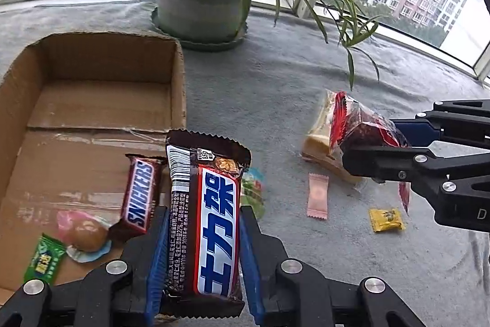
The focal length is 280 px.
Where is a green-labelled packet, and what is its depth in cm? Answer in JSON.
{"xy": [49, 251], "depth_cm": 17.4}
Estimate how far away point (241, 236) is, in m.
0.097
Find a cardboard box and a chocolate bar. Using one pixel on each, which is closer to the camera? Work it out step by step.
Cardboard box: at (51, 142), depth ≈ 24.0 cm
Chocolate bar: at (207, 167), depth ≈ 11.4 cm
Compare the depths: 11.4 < 24.0
Closer to the camera: chocolate bar
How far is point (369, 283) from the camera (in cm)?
6.2
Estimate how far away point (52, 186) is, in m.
0.215
